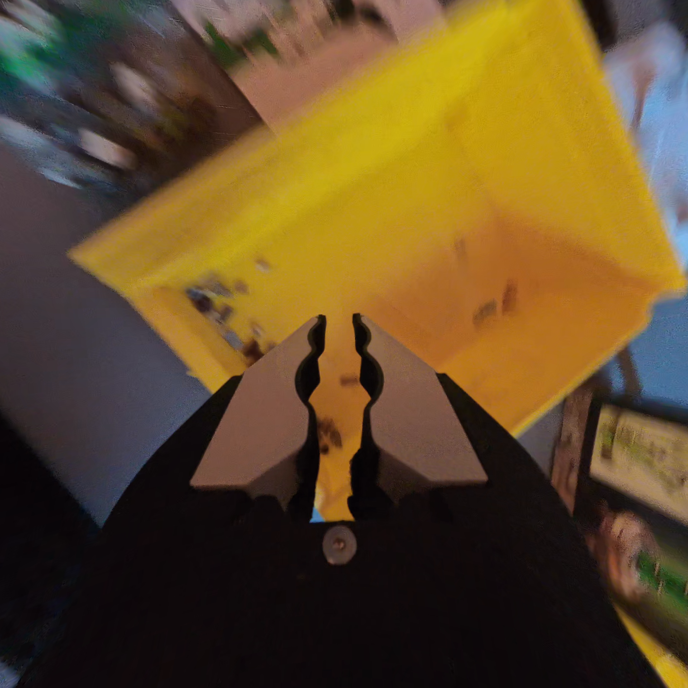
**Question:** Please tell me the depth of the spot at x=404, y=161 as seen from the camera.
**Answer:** 0.245 m, roughly.

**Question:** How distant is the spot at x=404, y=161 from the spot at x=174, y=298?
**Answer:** It comes to 0.213 m.

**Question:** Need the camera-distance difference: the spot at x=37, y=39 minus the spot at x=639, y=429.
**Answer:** Just about -0.098 m.

